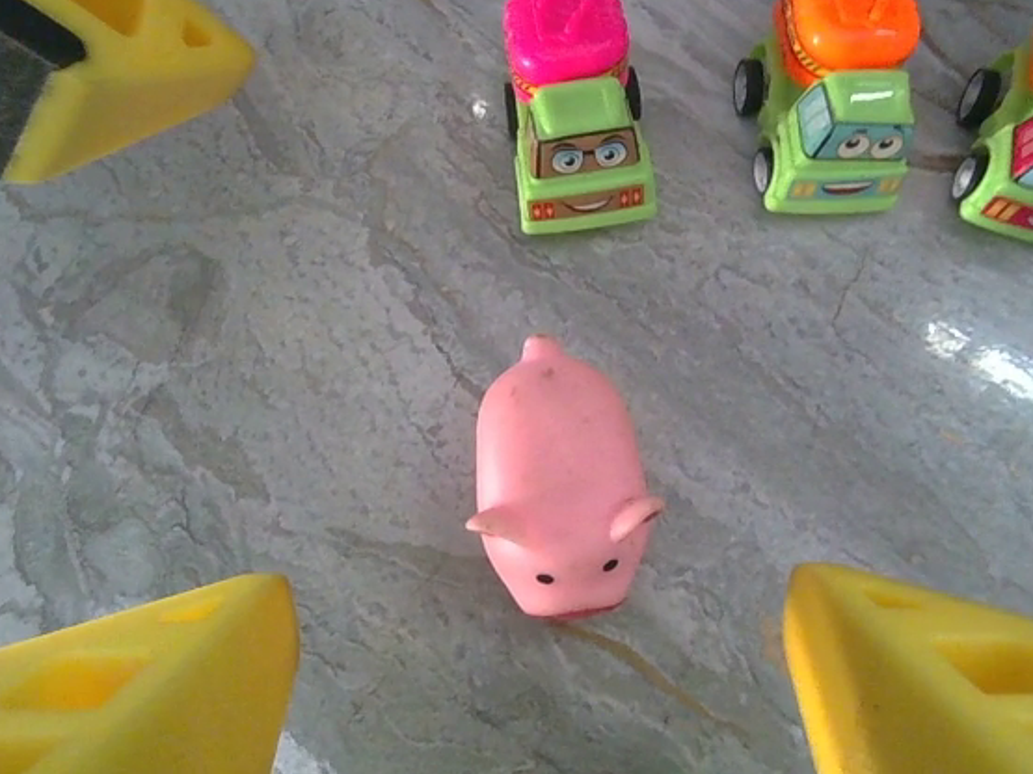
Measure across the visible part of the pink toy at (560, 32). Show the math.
Actual span: about 2.5 cm
Endpoints: (505, 42), (626, 22)
Apparent span = sqrt((626 - 505)^2 + (42 - 22)^2) = 123 px
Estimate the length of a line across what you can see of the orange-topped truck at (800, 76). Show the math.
Actual span: about 3.9 cm
Endpoints: (736, 73), (909, 83)
Apparent span = sqrt((909 - 736)^2 + (83 - 73)^2) = 173 px
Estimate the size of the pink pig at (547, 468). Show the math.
Actual span: about 4.6 cm
Endpoints: (508, 368), (603, 611)
Apparent span = sqrt((603 - 508)^2 + (611 - 368)^2) = 261 px
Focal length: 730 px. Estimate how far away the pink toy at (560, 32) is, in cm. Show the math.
Depth = focal length * actual span / apparent span = 730 * 2.5 / 123 = 14.8 cm
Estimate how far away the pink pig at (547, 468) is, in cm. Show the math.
Depth = focal length * actual span / apparent span = 730 * 4.6 / 261 = 12.9 cm
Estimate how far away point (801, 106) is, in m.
0.151
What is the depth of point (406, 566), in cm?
14.3
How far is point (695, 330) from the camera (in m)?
0.158
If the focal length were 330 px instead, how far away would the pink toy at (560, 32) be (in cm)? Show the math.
Depth = focal length * actual span / apparent span = 330 * 2.5 / 123 = 6.7 cm
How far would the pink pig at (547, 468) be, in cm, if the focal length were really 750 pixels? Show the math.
Depth = focal length * actual span / apparent span = 750 * 4.6 / 261 = 13.2 cm
